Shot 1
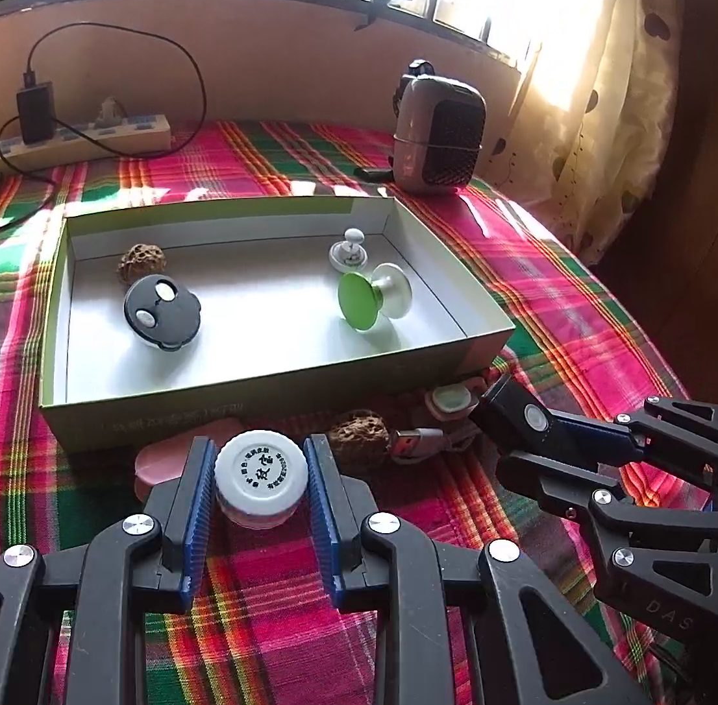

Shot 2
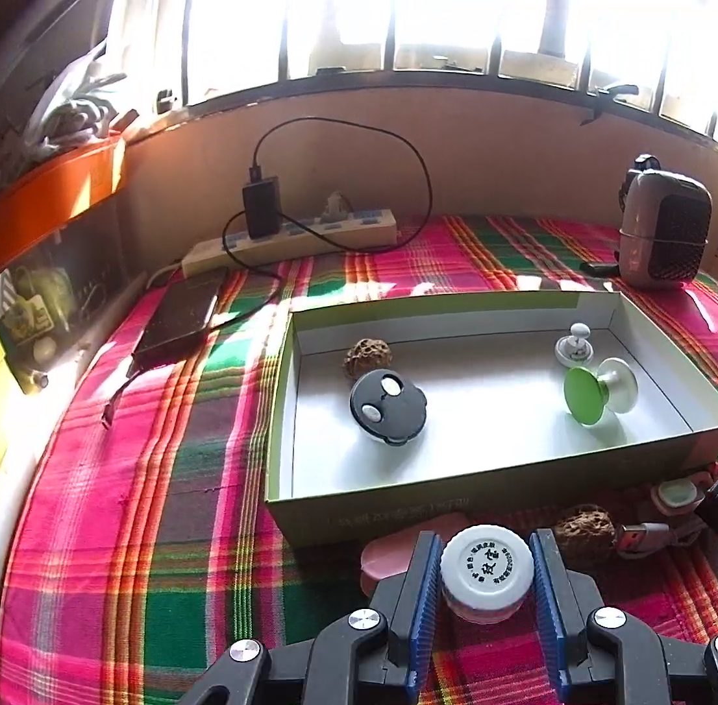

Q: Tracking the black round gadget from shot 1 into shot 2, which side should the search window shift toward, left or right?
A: Right
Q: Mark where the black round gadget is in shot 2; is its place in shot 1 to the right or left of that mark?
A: Left
